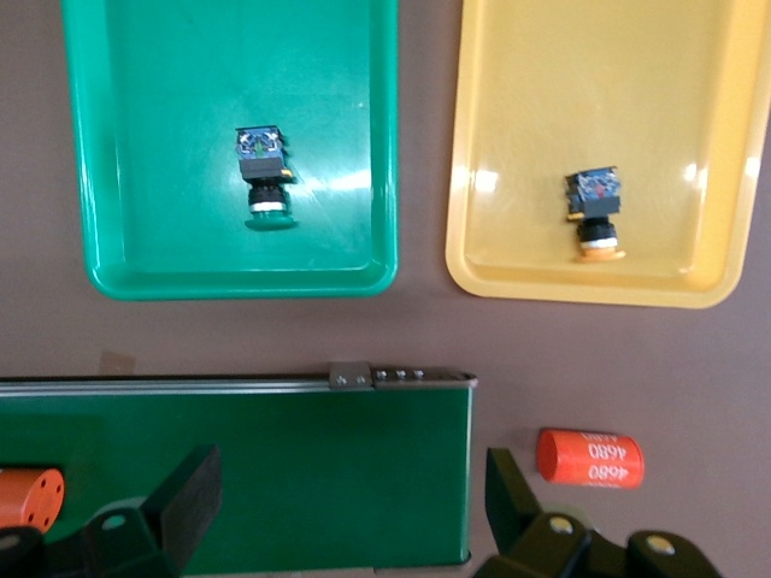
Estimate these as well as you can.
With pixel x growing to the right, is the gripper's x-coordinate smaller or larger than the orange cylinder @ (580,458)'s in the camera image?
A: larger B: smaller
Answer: B
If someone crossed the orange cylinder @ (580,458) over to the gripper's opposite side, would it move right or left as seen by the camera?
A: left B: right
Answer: A
